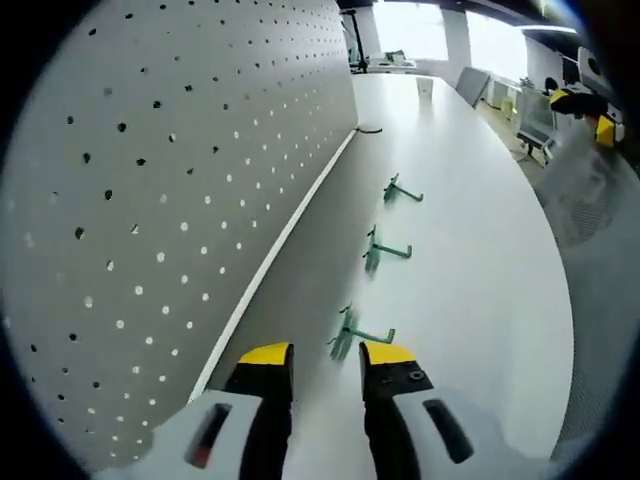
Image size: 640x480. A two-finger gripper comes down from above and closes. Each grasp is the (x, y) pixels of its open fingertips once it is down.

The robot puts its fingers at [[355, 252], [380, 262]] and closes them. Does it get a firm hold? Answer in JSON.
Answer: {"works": true}

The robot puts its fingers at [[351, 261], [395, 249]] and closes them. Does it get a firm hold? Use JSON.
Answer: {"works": false, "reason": "slips"}

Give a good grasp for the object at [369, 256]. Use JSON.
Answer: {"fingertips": [[349, 240], [407, 265]]}

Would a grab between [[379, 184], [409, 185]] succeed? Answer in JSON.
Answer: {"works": true}

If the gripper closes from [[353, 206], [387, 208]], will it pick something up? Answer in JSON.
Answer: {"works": false, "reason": "misses"}

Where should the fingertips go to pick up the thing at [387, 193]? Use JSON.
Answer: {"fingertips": [[381, 183], [422, 201]]}

